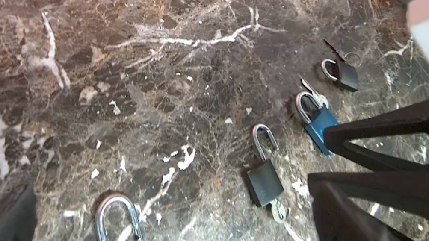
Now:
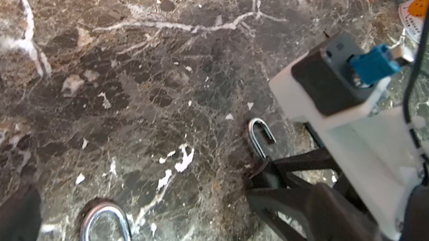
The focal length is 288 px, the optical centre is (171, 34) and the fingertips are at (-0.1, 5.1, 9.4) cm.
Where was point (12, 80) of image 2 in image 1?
[38, 92]
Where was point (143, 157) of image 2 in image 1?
[149, 156]
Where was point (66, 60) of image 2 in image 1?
[82, 74]
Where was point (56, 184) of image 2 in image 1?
[75, 178]
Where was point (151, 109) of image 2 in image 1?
[155, 115]
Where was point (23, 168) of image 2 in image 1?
[48, 164]
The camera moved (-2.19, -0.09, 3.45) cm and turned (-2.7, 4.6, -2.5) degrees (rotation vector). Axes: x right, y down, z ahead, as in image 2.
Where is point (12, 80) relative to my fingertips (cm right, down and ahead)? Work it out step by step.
Same point in image 1: (38, 92)
Lens distortion: small
With the camera's turn undone = (38, 92) rotated by (2.7, -4.6, 2.5) degrees = (8, 74)
Parallax in y = 74 - 80 = -6 px, too small to triangulate
Depth ≈ 19.3 cm
Right of the camera ≈ -10.6 cm
Down from the camera ≈ 2.9 cm
Offset = (right, down, depth) - fingertips = (-10.6, 2.9, 19.3) - (-0.1, 5.1, 9.4) = (-10.5, -2.2, 9.9) cm
Between the fingers? no
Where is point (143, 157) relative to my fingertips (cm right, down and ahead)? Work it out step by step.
Same point in image 1: (149, 156)
Lens distortion: small
With the camera's turn undone = (149, 156) rotated by (2.7, -4.6, 2.5) degrees = (121, 140)
Parallax in x = 121 - 143 = -22 px
Pixels from centre = 121 - 171 = -50 px
Depth = (focal length * move right - pixels from centre * move ahead) / parallax = (288 * (-2.19) - (-50) * 3.45) / (-22) = (-630.72 - (-172.5)) / (-22) = -458.22 / (-22) = 20.8 cm
Right of the camera ≈ -2.0 cm
Down from the camera ≈ 8.3 cm
Offset = (right, down, depth) - fingertips = (-2.0, 8.3, 20.8) - (-0.1, 5.1, 9.4) = (-1.9, 3.2, 11.4) cm
Between the fingers? no
